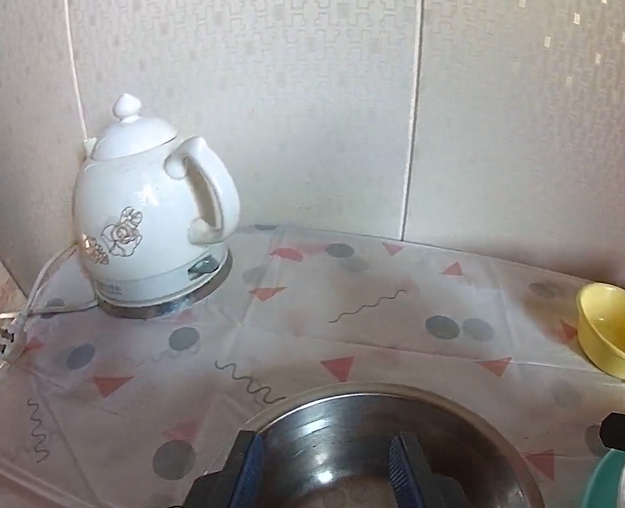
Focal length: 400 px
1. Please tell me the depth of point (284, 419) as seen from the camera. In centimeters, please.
around 20 centimeters
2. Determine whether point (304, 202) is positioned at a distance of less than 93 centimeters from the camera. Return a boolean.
true
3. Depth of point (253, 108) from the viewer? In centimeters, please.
around 41 centimeters
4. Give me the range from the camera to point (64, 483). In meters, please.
around 0.20 meters
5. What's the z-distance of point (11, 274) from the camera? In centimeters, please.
around 59 centimeters
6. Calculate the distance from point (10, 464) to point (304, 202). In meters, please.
around 0.40 meters
